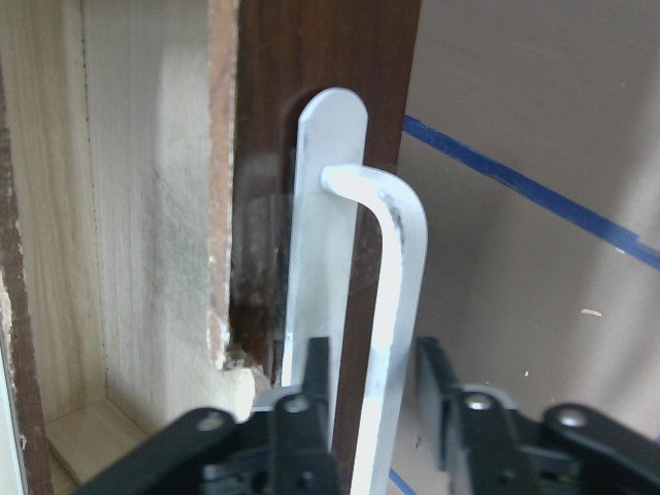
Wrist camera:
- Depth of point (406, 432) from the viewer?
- 34.4 cm
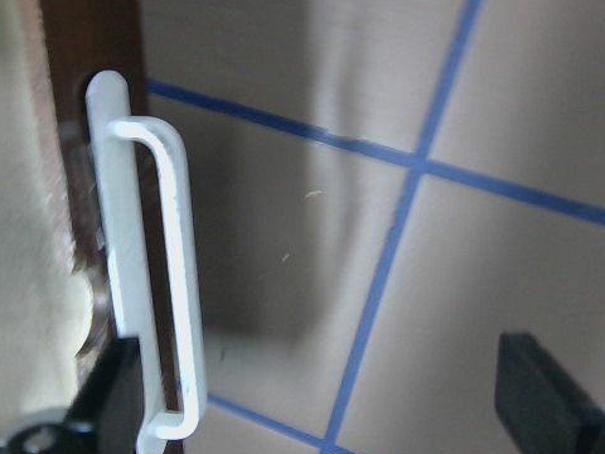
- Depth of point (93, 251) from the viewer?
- 25.5 cm
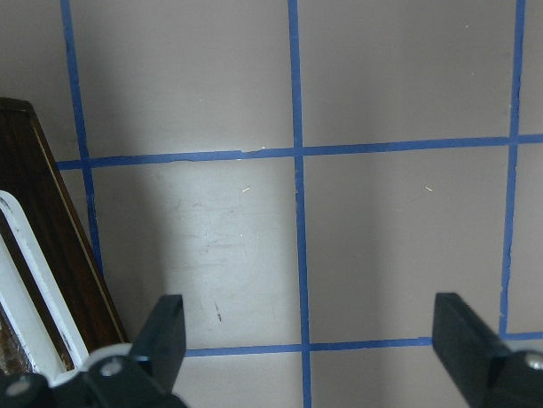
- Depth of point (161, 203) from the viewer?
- 46.8 cm
